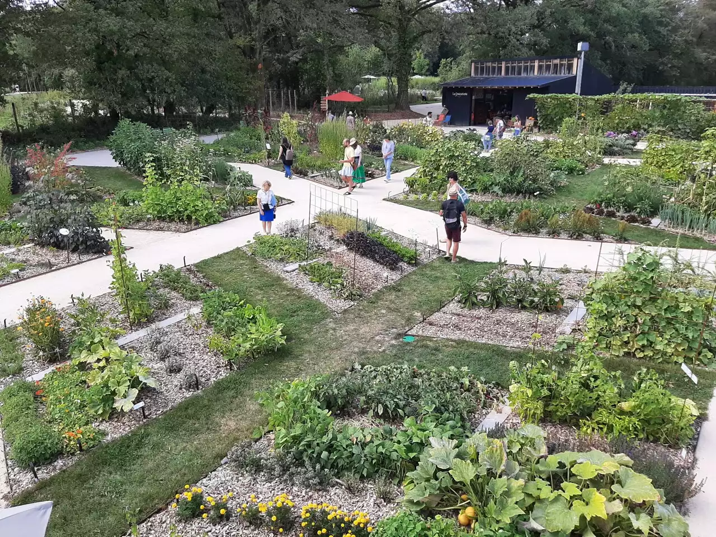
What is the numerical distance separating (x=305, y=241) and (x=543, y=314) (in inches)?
172

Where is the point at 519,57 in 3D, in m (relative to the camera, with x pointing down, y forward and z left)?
(-11.63, 30.70, -8.92)

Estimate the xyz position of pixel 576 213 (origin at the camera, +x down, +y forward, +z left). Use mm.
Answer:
(-1009, 10312, -4051)

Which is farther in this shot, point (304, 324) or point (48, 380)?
point (304, 324)

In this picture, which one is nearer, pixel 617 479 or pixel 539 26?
pixel 617 479

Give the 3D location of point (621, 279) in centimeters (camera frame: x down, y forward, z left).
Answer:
(12, 623, -294)

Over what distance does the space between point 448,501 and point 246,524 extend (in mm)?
1499

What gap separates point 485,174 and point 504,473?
1056 centimetres

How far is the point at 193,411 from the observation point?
18.4ft

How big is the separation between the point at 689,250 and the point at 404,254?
16.0 ft

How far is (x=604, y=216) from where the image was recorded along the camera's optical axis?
1142cm

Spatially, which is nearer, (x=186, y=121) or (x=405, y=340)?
(x=405, y=340)

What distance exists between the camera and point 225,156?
1833cm

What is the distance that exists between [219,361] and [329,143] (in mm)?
11362

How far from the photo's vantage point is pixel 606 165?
55.1 feet

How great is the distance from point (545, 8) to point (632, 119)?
16464mm

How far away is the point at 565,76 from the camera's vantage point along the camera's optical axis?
27203mm

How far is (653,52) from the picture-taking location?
41.7m

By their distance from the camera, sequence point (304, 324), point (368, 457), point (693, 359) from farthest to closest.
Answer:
point (304, 324), point (693, 359), point (368, 457)

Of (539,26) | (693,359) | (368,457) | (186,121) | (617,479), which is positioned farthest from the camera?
(539,26)

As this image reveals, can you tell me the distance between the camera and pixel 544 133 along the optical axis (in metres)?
24.3

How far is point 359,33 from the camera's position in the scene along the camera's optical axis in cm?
3009

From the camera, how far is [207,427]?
5.36 metres
